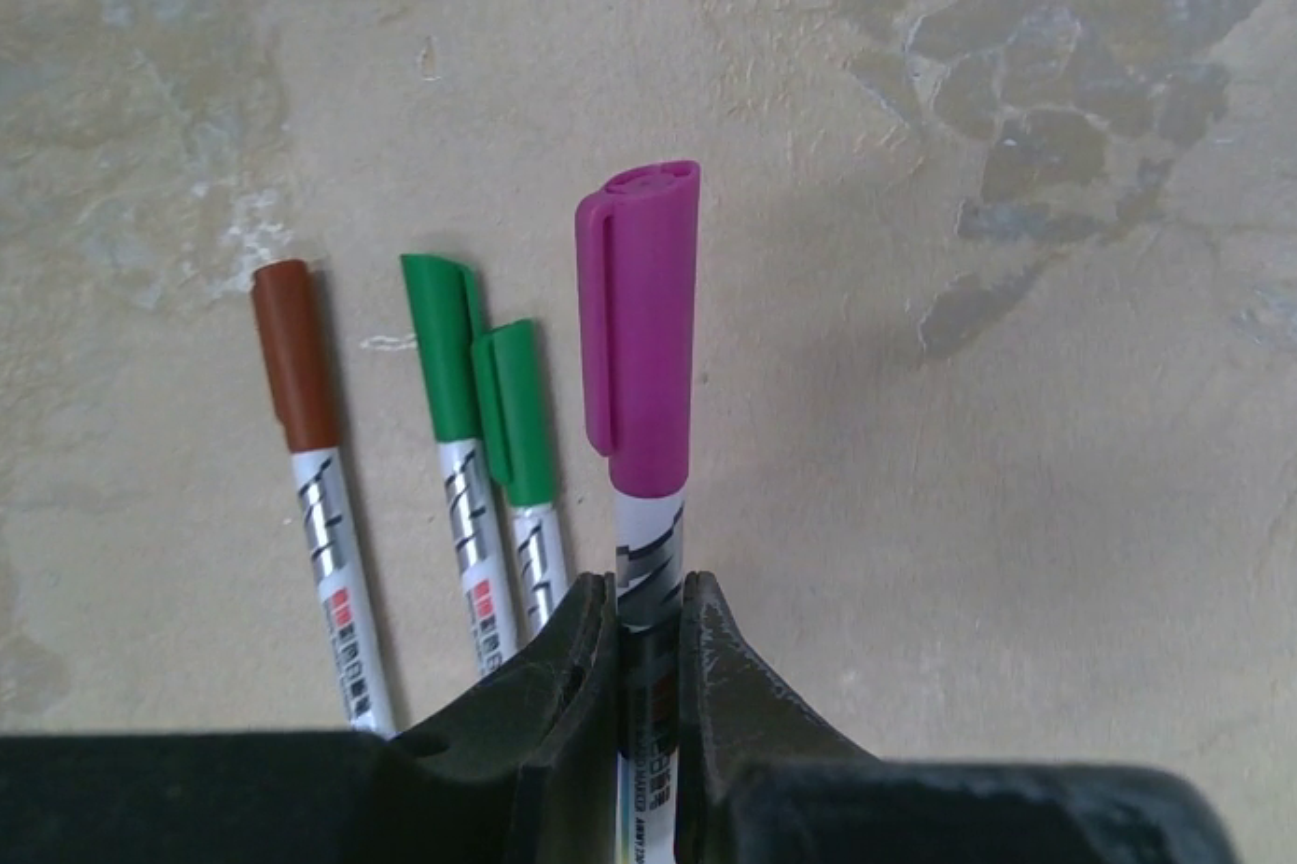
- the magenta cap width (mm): 13
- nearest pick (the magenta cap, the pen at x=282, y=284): magenta cap
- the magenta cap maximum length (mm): 41
